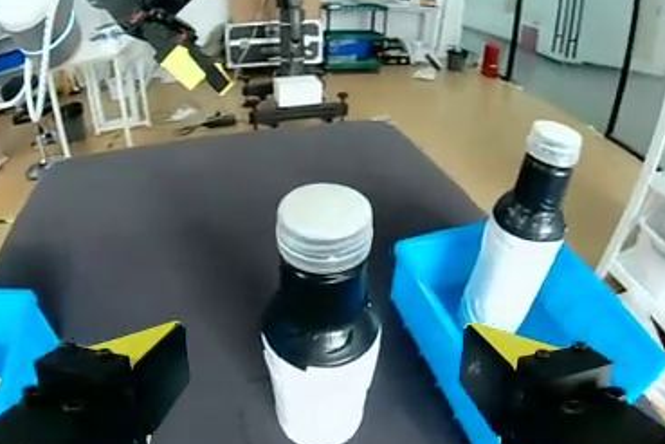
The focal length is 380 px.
Suppose you list the objects from nearest to farthest relative to the camera. Is the white cap at (x=323, y=233) listed later than the bottle at (x=525, y=235)? Return JSON. -> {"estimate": "no"}
Is the bottle at (x=525, y=235) farther from the left or right edge of the photo? Return JSON. -> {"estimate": "left"}
Which direction, left or right as seen by the camera, moves the white cap at (x=323, y=233) horizontally farther from the bottle at (x=525, y=235)? Return JSON. -> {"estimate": "left"}
